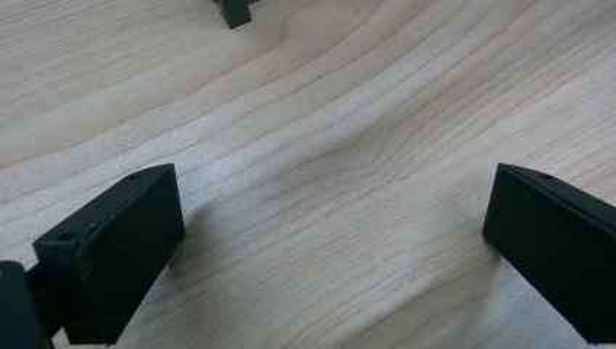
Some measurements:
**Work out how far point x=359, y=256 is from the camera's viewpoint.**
12.5cm

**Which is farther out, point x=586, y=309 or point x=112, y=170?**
point x=112, y=170

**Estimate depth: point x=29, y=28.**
17.9cm

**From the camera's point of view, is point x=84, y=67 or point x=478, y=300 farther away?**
point x=84, y=67

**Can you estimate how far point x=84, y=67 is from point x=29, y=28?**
4.9cm

